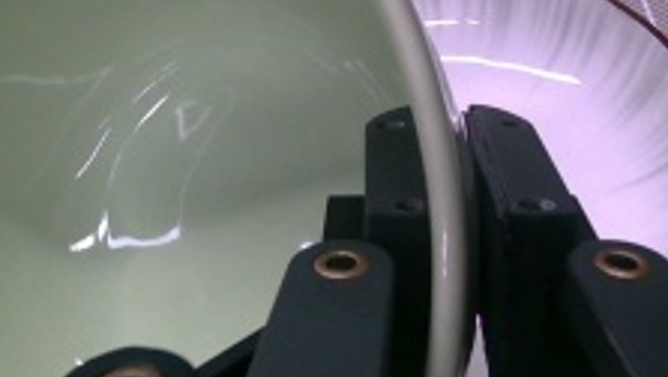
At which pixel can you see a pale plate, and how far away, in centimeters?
[612, 88], 18.1 centimeters

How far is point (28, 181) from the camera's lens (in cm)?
17.8

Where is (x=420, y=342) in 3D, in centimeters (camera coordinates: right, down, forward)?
(1.0, 1.8, 7.8)

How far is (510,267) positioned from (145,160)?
128mm

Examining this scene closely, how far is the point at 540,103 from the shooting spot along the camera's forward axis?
0.197 m

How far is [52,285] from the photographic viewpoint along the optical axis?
178 millimetres

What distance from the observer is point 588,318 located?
6.4 centimetres

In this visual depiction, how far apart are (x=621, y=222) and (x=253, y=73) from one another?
0.104 m

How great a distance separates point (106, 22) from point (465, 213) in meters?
0.126

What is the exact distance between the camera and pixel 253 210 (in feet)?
0.561

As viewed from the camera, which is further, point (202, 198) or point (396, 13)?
point (202, 198)

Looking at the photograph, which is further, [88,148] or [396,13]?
[88,148]

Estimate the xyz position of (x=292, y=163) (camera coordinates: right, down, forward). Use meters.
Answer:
(-0.010, -0.007, 0.165)

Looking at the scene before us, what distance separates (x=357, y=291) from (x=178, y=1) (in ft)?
0.389

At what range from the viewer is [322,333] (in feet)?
0.206

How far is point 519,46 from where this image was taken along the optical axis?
0.204 m

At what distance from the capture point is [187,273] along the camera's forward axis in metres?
0.175
